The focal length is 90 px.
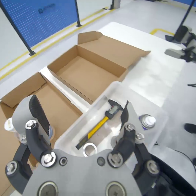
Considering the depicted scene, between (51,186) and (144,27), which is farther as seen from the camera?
(144,27)

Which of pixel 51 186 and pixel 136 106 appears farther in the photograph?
pixel 136 106

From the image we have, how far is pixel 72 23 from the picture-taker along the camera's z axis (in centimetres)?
228.0

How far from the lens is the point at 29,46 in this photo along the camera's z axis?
1.70 metres

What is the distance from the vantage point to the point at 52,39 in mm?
2025

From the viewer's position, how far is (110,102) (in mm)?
389

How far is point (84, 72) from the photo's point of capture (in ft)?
1.56

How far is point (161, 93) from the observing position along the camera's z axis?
1.416 feet

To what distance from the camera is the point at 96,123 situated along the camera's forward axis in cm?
35.4

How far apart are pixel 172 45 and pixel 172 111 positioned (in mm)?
876

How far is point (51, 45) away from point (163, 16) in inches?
131.89

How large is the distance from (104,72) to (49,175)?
46.8 centimetres

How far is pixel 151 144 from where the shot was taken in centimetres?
24.6

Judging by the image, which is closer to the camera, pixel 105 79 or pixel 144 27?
pixel 105 79

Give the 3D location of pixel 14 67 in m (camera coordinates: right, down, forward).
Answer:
(-1.707, -0.632, 1.564)

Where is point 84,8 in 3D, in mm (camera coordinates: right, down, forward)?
(-355, -2428, 2248)

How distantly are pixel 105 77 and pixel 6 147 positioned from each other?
1.645ft
